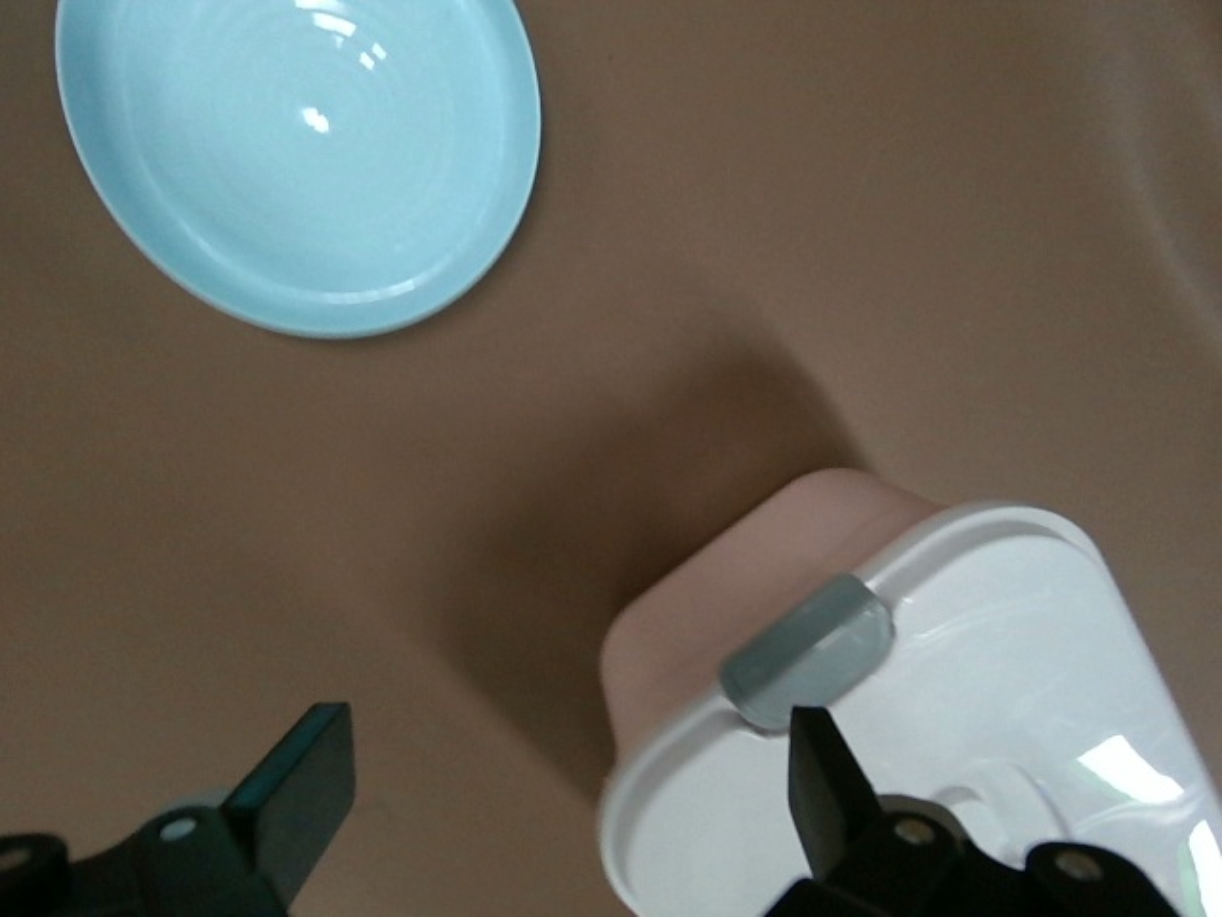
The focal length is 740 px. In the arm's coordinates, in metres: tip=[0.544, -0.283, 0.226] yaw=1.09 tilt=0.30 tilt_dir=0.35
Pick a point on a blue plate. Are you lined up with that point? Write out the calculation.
Blue plate: pixel (296, 153)
Where the gripper would land: (496, 465)
Gap right in the image ≈ -0.076 m
Gap up in the image ≈ 0.149 m
Image right, in the arm's axes = (cos(yaw), sin(yaw)) = (cos(1.09), sin(1.09)) = (0.462, 0.887)
Image up, in the arm's axes = (-sin(yaw), cos(yaw)) = (-0.887, 0.462)
Move = gap right × image right + gap up × image up = -0.076 × (0.462, 0.887) + 0.149 × (-0.887, 0.462) = (-0.167, 0.001) m
Target = tip + move = (0.544, -0.283) + (-0.167, 0.001) = (0.377, -0.282) m
Distance to move = √((-0.167)² + 0.001²) = 0.167 m
Lined up (within 0.02 m)? 0.167 ≥ 0.02, so no
